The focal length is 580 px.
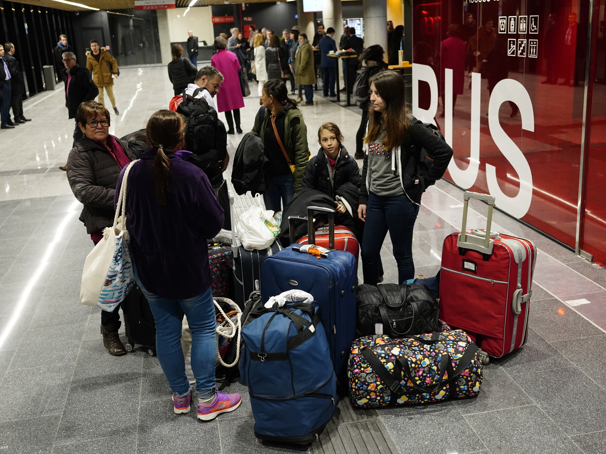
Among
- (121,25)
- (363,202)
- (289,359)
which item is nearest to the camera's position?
(289,359)

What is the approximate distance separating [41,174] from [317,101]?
8.18 m

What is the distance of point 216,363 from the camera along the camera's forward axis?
125 inches

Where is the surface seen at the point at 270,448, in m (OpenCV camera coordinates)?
(-0.15, 1.01, 2.66)

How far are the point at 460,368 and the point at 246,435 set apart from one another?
3.55ft

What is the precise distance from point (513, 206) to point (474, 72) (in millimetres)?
1497

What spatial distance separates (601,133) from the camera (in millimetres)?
4314

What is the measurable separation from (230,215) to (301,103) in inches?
426

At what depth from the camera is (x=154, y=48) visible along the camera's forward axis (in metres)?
33.4

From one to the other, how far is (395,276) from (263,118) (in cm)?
157

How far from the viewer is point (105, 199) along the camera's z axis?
3.25 metres

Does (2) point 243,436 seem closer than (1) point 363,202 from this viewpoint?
Yes

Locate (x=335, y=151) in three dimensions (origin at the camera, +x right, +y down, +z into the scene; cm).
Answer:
(22, -51, 392)

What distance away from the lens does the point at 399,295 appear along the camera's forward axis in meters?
3.15

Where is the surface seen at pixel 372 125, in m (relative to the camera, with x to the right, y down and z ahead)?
(0.41, -0.60, 3.39)

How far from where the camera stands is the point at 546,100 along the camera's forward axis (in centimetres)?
487

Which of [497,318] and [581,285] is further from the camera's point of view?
[581,285]

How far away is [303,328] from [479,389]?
1.06 meters

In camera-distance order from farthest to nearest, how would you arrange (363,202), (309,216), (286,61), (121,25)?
(121,25)
(286,61)
(363,202)
(309,216)

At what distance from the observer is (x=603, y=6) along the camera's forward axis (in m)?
4.15

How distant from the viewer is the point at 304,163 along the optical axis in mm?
4376

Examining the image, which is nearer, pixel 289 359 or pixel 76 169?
pixel 289 359

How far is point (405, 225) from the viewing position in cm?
346
